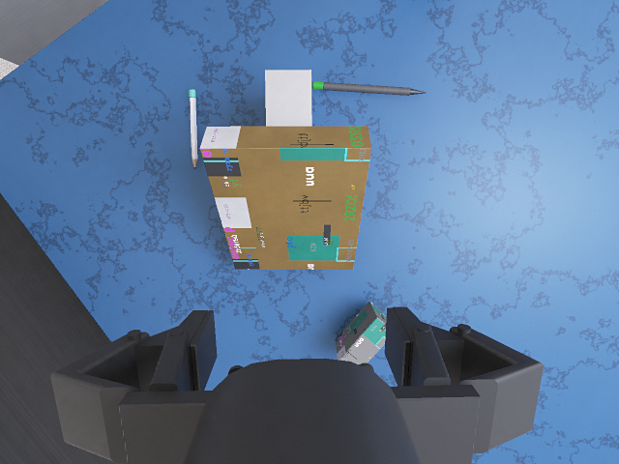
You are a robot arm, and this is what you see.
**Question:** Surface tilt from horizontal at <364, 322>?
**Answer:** around 90 deg

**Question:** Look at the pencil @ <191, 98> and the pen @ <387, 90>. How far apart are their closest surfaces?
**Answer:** around 151 millimetres

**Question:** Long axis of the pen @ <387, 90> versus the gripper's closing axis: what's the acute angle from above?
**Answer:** around 4 deg

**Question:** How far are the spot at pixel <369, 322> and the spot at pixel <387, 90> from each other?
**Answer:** around 293 millimetres

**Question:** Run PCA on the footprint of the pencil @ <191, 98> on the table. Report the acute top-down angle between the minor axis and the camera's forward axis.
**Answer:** around 90 deg

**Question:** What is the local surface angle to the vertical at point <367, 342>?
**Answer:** around 90 deg

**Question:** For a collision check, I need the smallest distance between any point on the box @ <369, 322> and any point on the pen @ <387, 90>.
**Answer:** around 276 millimetres

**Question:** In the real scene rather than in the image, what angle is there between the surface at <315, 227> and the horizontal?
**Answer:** around 42 deg

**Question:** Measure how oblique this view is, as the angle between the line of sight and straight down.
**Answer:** around 8 deg

